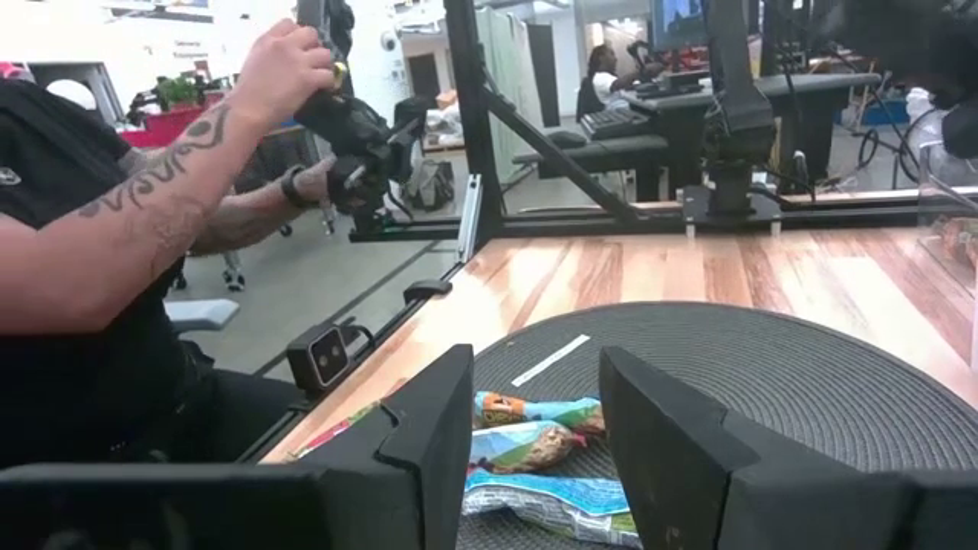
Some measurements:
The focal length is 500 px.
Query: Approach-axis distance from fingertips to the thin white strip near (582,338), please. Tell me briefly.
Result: Roughly 32.7 centimetres.
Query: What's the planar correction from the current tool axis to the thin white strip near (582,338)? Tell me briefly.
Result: Shift 7.6 centimetres right and 16.5 centimetres down.
